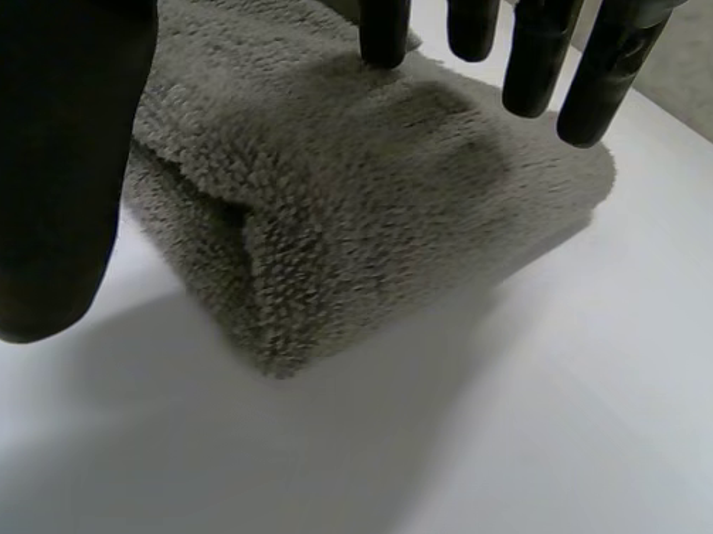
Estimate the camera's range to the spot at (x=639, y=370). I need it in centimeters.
29.3

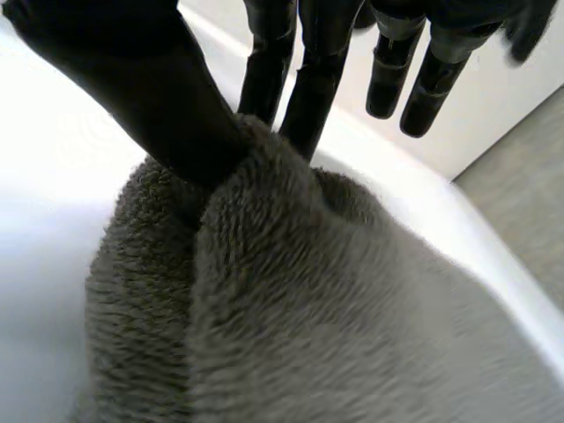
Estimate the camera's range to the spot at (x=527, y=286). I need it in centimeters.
58.6

